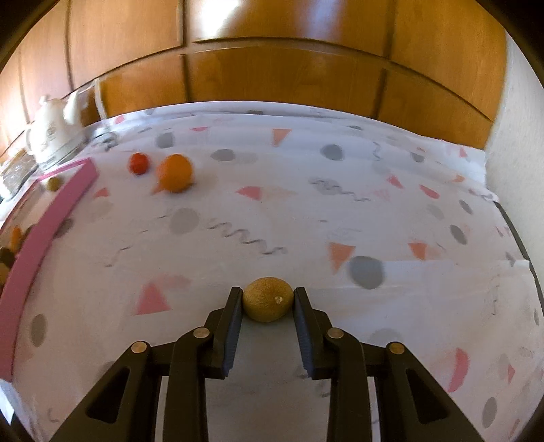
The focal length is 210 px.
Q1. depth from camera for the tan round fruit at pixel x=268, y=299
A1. 10.7 cm

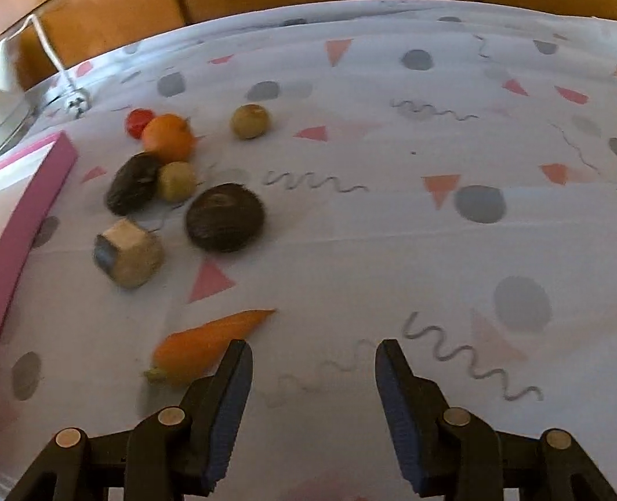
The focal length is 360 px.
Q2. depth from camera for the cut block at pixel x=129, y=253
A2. 16.3 cm

